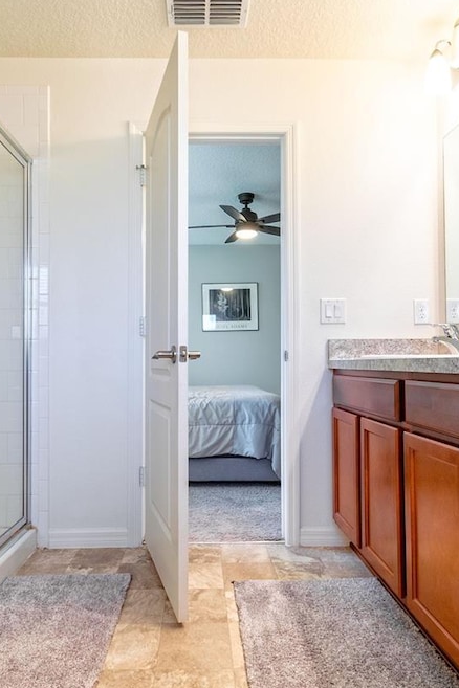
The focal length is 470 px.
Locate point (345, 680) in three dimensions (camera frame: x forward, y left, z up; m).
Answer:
(1.23, -0.30, -0.88)

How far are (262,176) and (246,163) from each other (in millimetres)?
312

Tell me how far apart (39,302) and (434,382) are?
173cm

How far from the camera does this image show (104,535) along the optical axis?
215cm

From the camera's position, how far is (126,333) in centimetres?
219

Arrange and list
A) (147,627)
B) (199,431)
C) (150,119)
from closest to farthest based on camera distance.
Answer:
(147,627), (150,119), (199,431)

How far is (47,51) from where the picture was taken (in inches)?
85.1

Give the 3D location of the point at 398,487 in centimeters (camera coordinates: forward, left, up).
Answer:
(146, -52, -45)

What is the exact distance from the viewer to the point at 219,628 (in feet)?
4.81

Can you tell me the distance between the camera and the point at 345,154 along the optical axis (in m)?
2.26

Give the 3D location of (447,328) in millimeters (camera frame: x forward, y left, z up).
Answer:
(2036, -931, 66)

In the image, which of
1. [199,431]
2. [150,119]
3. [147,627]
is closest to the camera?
[147,627]

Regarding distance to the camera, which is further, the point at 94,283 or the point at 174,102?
the point at 94,283

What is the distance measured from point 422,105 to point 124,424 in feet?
6.85

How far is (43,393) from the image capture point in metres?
2.17

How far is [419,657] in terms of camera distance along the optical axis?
1.34 m

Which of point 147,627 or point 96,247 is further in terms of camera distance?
point 96,247

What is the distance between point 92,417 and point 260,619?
3.74ft

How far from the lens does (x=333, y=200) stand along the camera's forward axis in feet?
7.40

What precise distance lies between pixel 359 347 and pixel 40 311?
152 centimetres

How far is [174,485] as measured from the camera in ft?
5.19

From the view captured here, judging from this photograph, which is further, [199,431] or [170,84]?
[199,431]

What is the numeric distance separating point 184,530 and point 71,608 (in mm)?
497
